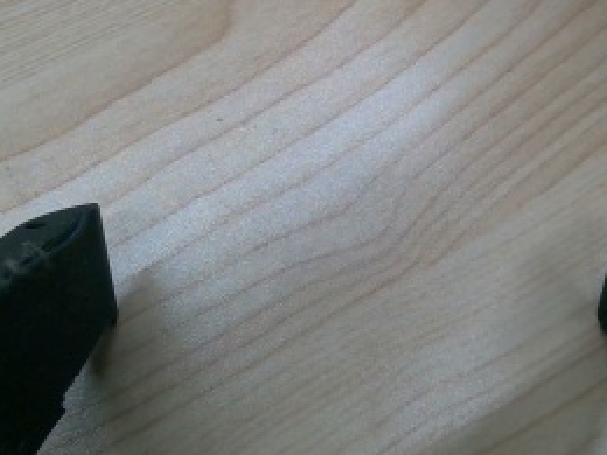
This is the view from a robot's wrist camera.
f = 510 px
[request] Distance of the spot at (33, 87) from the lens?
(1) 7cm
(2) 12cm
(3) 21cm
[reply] 2
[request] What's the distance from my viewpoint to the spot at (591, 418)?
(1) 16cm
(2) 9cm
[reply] 2
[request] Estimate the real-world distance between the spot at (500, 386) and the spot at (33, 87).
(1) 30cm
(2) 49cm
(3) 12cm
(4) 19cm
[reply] 3
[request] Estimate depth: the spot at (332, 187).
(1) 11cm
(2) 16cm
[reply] 1
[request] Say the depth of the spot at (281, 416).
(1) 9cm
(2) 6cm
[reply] 1
